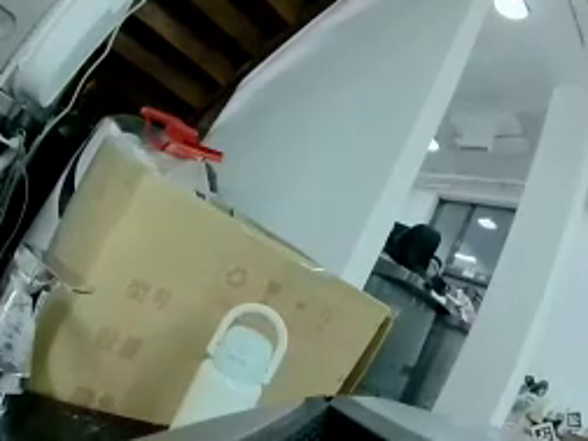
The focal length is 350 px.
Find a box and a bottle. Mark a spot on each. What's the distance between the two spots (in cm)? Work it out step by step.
Box: at (162, 260), depth ~ 41.2 cm
Bottle: at (239, 365), depth ~ 41.3 cm
Gap in the image plane ~ 16.0 cm
Depth gap = 41.3 - 41.2 = 0.1 cm
Total distance = sqrt(gap in the image plane**2 + depth gap**2) = sqrt(16.0**2 + 0.1**2) = 16.0 cm
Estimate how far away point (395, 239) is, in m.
1.409
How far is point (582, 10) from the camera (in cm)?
125.9
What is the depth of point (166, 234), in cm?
40.8
